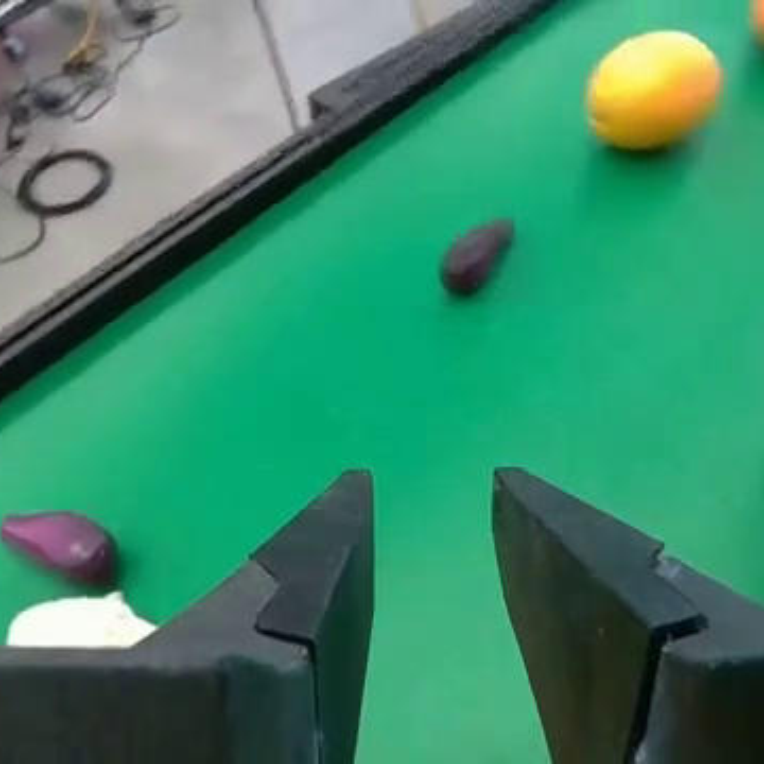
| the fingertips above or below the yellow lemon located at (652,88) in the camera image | below |
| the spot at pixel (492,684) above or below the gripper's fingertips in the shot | below |
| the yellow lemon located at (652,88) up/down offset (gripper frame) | up by 8.2 cm |
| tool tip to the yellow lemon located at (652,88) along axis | 30.5 cm |
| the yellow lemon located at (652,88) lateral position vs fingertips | right by 14.4 cm |
